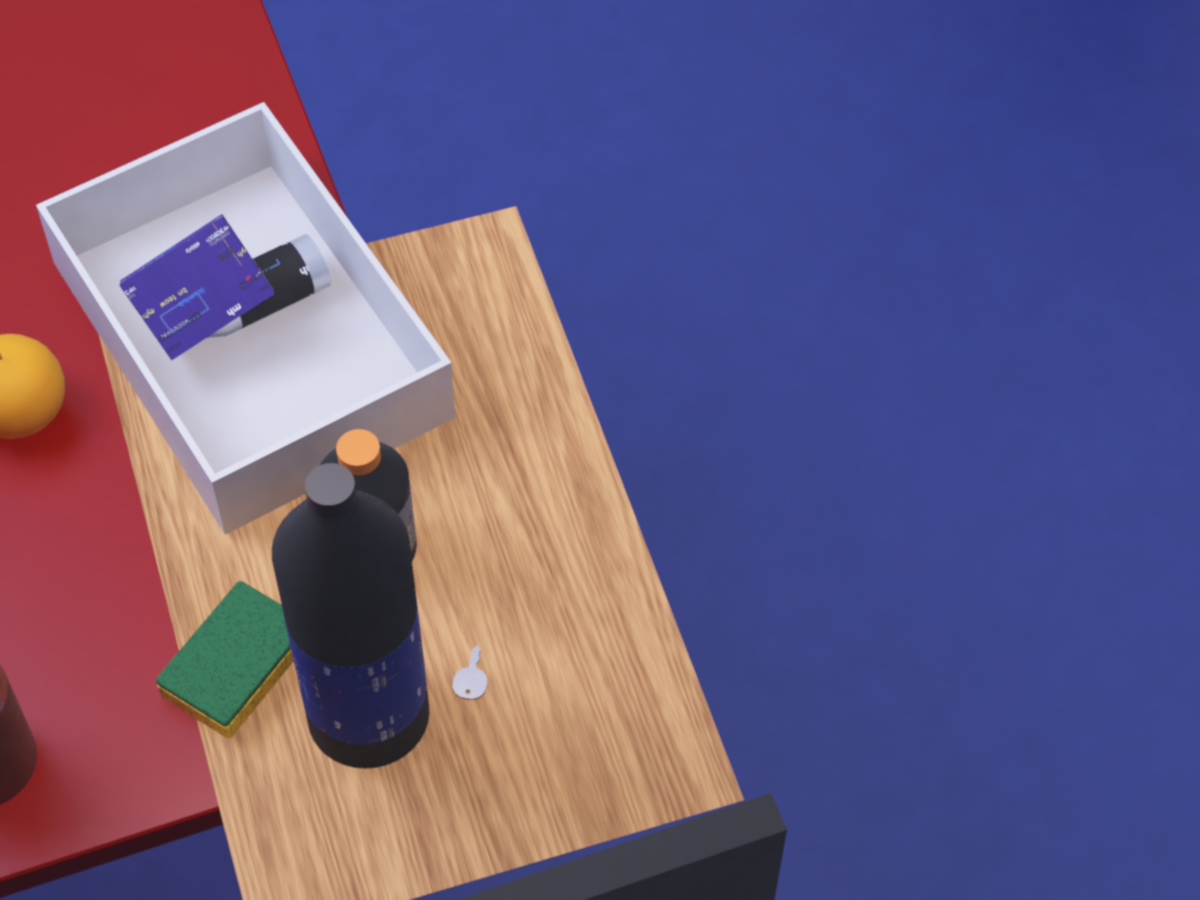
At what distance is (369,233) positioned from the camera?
301.0 centimetres

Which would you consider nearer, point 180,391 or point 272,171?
point 180,391

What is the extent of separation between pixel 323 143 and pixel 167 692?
1.515 meters

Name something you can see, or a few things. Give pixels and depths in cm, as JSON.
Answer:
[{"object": "sponge", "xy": [229, 661], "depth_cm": 169.3}, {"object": "bottle", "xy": [352, 621], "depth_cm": 149.6}]

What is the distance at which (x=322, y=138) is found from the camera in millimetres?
3094

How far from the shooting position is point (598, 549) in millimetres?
1775

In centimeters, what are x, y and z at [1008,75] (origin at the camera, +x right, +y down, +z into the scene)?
(54.4, -49.9, 316.0)

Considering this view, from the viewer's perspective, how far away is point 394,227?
3.015 meters

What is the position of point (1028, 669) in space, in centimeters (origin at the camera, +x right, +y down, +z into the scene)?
(48.4, 24.8, 268.1)

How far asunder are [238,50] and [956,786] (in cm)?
114.8

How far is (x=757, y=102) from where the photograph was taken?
3.132 m

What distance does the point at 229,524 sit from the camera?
1.772 metres

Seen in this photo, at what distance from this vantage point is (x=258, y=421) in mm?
1831

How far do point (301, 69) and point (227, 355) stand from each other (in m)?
1.367

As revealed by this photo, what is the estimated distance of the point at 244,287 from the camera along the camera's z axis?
5.939 ft

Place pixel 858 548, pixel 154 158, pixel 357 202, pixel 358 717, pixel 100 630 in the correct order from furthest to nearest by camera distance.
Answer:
pixel 357 202 > pixel 858 548 > pixel 154 158 > pixel 100 630 > pixel 358 717

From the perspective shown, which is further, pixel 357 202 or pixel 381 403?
pixel 357 202

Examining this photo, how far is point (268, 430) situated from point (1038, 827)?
1.131 meters
